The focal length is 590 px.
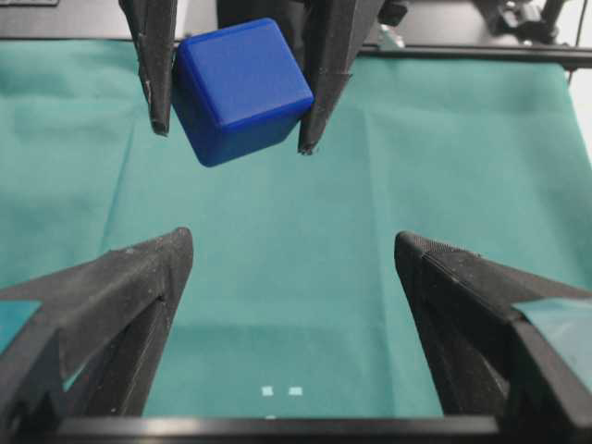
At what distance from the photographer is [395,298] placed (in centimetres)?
47.9

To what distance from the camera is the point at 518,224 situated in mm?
530

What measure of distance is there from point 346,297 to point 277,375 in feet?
0.29

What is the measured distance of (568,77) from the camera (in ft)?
2.19

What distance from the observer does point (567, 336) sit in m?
0.09

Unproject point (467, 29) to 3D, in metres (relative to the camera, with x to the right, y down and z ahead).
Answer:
(0.222, -0.231, 0.717)

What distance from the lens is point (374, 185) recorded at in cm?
55.3

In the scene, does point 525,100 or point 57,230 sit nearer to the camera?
point 57,230

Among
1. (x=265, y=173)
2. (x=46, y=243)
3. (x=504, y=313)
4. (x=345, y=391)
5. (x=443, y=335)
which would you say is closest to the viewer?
(x=504, y=313)

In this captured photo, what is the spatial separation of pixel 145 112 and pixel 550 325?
561 millimetres

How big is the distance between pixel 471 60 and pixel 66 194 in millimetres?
462

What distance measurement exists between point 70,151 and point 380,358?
1.155 feet

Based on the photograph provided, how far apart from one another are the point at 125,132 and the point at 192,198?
0.369 feet

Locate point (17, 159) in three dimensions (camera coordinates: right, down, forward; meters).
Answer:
(-0.257, -0.056, 0.562)

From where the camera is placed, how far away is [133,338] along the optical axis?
13.5cm

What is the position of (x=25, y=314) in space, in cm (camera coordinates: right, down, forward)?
(-4.2, 1.5, 9.4)

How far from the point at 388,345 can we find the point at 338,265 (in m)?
0.08

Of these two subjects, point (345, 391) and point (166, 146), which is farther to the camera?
point (166, 146)

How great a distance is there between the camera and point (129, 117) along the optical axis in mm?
602

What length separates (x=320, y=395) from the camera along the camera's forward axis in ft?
1.40

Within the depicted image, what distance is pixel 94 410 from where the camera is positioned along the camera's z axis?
122mm

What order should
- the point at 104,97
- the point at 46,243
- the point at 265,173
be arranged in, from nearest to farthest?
the point at 46,243 < the point at 265,173 < the point at 104,97
